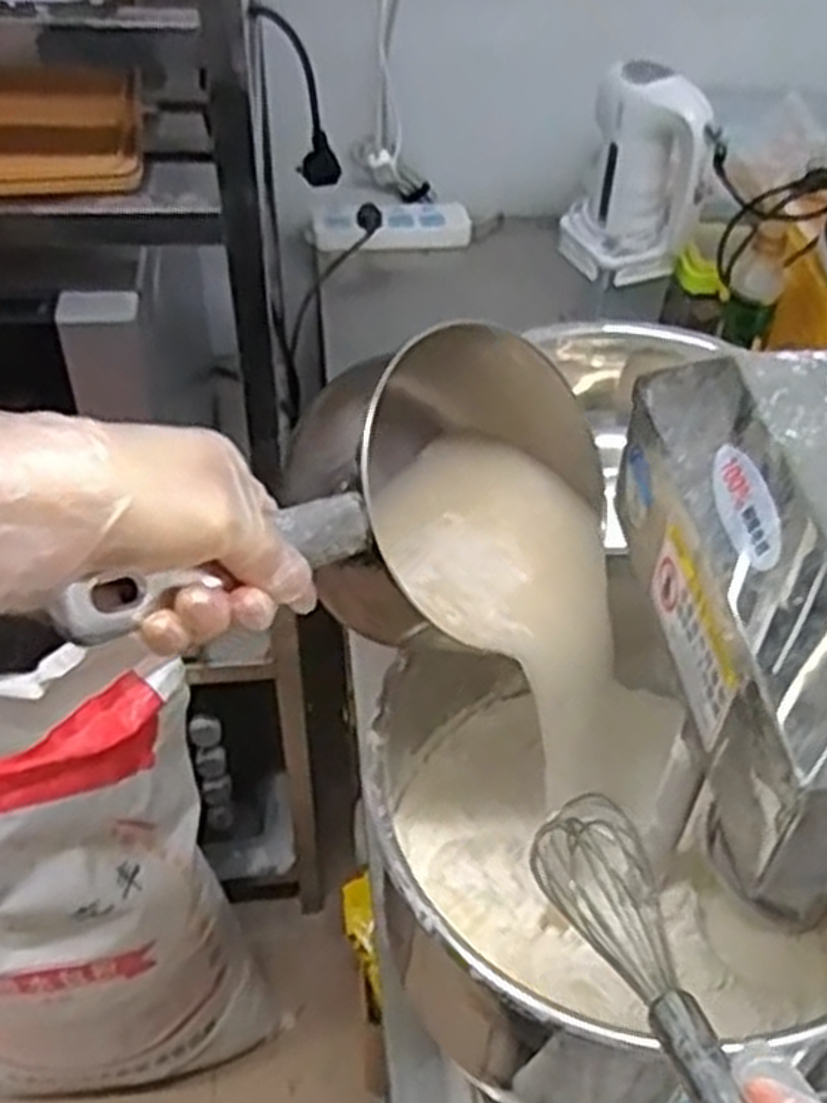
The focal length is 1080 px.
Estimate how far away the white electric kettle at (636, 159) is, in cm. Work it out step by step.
Edge pixels: (674, 70), (612, 283)
Real span ≈ 24.6 cm
Span in pixels = √((674 − 612)² + (283 − 70)²) = 222 px
Distance = focal length × real span ÷ span in pixels = 1080 × 24.6 ÷ 222 = 119.7 cm
